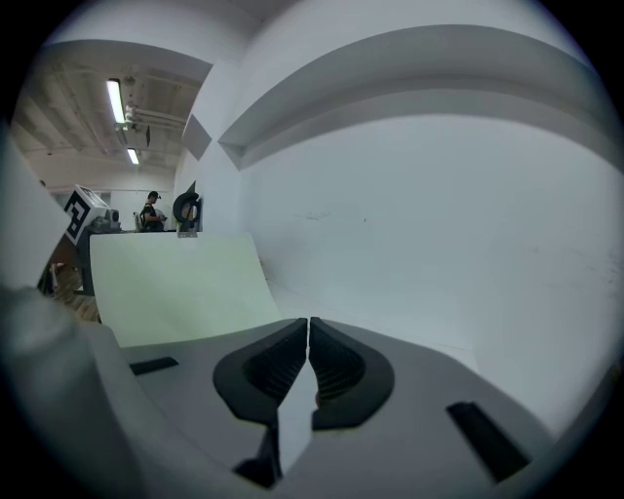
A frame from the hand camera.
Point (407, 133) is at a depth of 10.9 inches.
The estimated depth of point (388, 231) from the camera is 13.2 inches.
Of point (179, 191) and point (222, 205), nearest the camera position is point (222, 205).
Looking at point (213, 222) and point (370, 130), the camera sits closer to point (370, 130).
